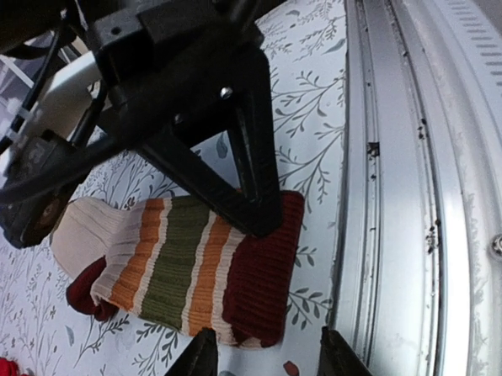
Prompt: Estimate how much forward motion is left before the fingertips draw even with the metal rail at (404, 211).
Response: 5.0 cm

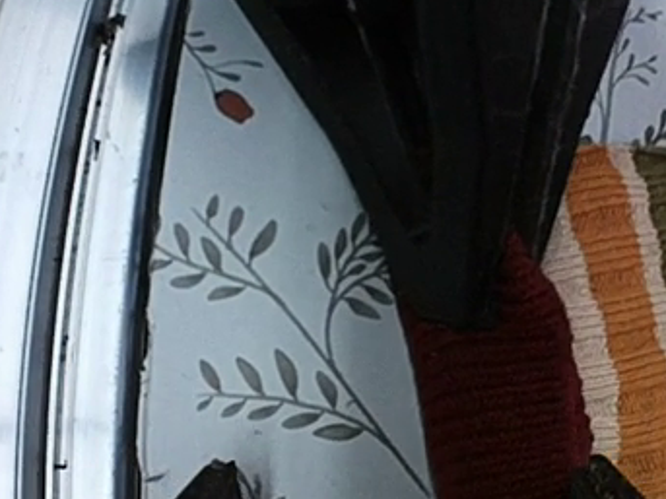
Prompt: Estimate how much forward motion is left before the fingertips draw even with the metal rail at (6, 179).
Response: 3.8 cm

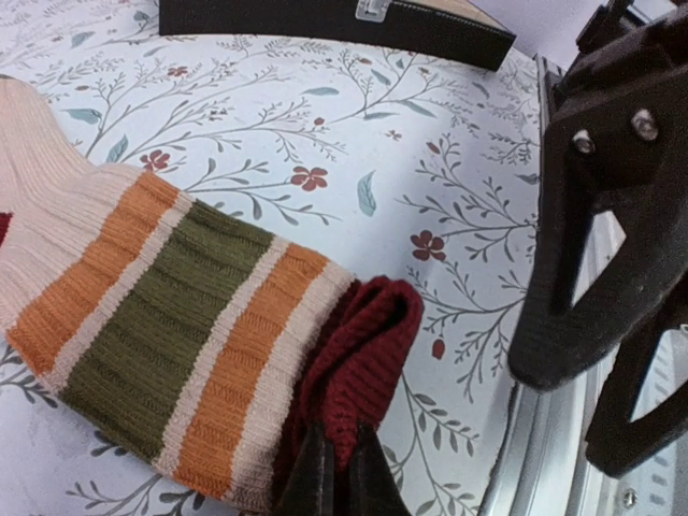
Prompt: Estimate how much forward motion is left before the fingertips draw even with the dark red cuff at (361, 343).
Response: 1.7 cm

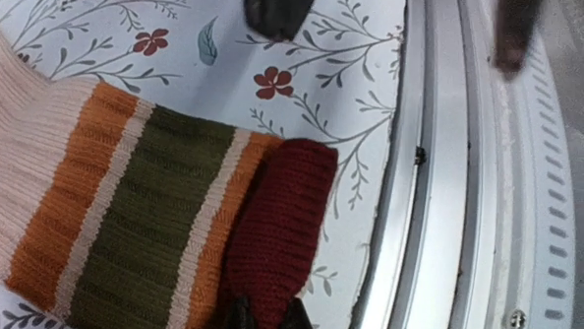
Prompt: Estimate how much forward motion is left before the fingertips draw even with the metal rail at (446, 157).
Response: 6.3 cm

